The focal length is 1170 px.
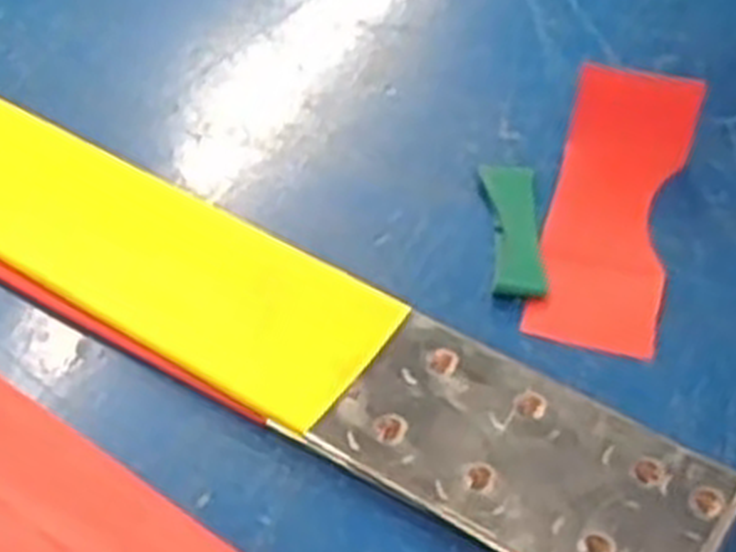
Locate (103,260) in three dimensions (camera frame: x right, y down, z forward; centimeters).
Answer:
(-14.9, -0.9, 64.8)

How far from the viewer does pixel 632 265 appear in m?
0.674

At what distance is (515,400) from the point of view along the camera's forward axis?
0.590 metres

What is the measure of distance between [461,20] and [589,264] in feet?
0.800

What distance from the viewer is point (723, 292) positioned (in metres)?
0.659

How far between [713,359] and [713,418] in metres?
0.038

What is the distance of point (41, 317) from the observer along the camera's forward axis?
0.653 meters

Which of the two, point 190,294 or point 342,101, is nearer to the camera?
point 190,294

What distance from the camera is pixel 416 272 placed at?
671mm

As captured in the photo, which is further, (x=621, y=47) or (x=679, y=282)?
(x=621, y=47)

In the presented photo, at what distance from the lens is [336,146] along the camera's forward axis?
29.33 inches

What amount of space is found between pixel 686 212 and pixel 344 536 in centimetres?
29.2

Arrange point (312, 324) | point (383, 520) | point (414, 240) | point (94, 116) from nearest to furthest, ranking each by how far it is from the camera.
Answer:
point (383, 520)
point (312, 324)
point (414, 240)
point (94, 116)

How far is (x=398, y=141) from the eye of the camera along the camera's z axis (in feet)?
2.448

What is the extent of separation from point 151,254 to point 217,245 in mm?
37

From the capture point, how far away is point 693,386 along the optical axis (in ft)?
2.024

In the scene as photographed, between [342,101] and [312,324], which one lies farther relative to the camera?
[342,101]

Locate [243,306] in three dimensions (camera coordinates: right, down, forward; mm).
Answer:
(-67, 16, 622)

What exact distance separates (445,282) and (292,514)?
0.552ft

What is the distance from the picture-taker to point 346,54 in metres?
0.812

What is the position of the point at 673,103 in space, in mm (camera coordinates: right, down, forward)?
(181, -102, 722)

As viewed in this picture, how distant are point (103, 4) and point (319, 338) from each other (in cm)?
36.9

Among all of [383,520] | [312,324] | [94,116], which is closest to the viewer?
[383,520]
